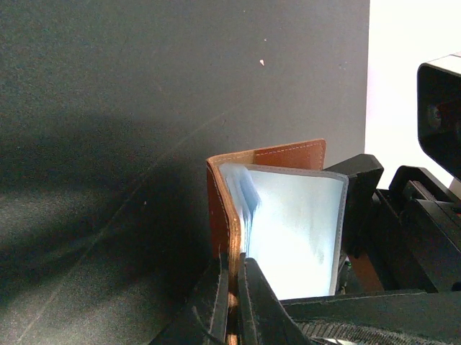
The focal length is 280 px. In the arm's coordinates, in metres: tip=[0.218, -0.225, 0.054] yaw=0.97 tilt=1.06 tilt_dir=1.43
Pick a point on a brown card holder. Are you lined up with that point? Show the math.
Brown card holder: pixel (306, 154)
Where the gripper would land, going straight down: (138, 247)
Offset right in the image ≈ 0.082 m
Offset up in the image ≈ 0.040 m
Image right, in the arm's axes = (cos(yaw), sin(yaw)) = (cos(0.97), sin(0.97)) = (0.565, 0.825)
Image up, in the arm's axes = (-sin(yaw), cos(yaw)) = (-0.825, 0.565)
Move = offset right · image right + offset up · image up = 0.082 · (0.565, 0.825) + 0.040 · (-0.825, 0.565) = (0.013, 0.090) m
Goal = tip + move = (0.218, -0.225) + (0.013, 0.090) = (0.231, -0.135) m
Distance to move = √(0.013² + 0.090²) = 0.091 m
Lined up (within 0.02 m)? 0.091 ≥ 0.02, so no
